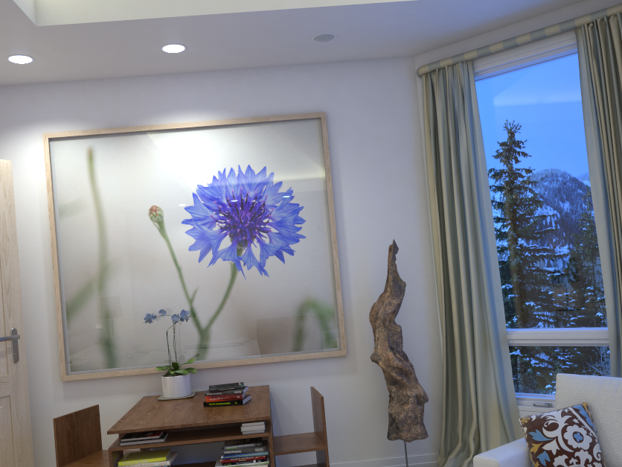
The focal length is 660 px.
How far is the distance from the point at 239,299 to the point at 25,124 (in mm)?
1642

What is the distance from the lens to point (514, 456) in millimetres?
2584

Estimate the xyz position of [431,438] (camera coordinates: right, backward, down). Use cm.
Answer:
(72, -393, 123)

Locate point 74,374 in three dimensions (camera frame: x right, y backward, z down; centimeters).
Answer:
(-139, -380, 82)

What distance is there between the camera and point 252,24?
10.9 feet

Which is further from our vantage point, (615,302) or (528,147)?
(528,147)

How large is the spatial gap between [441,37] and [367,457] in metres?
2.47

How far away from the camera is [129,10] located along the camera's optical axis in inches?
124

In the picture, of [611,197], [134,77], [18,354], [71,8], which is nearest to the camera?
[71,8]

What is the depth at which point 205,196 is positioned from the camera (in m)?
3.93

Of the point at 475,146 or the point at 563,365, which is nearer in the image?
the point at 563,365

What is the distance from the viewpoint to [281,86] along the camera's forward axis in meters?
4.01

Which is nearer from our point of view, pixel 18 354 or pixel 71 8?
pixel 71 8

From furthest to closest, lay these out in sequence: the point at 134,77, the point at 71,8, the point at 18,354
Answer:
the point at 134,77, the point at 18,354, the point at 71,8

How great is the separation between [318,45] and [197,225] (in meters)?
1.24

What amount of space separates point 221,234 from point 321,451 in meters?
1.38

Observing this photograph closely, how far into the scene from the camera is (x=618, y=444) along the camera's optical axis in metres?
2.56

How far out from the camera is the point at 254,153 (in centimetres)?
397

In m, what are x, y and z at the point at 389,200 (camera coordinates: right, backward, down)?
(0.47, -4.01, -0.20)

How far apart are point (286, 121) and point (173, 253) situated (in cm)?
104

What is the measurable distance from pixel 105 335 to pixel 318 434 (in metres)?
1.38

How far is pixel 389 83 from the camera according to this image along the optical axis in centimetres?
406

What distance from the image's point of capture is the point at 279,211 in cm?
395
